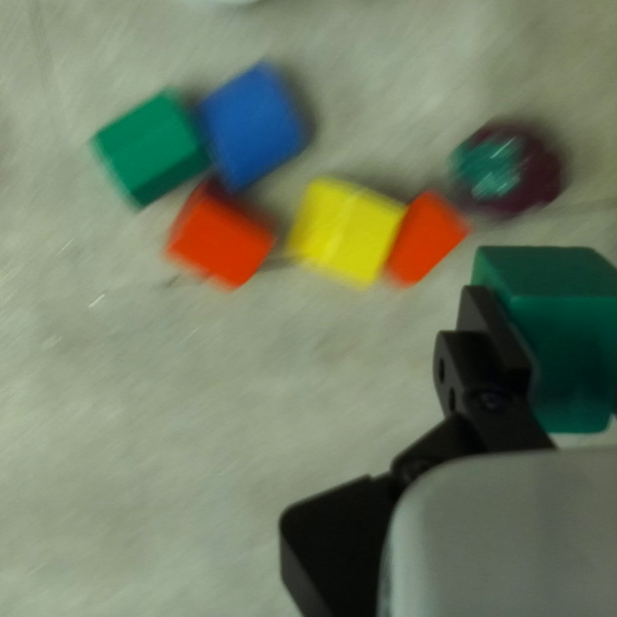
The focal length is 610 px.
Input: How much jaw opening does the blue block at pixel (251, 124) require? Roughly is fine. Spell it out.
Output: Two inches
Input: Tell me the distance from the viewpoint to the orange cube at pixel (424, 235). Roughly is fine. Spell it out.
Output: Twelve inches
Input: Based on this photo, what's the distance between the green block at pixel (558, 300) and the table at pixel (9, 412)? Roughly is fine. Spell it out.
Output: Eleven inches
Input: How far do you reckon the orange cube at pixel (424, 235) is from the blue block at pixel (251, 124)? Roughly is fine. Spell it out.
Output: Four inches
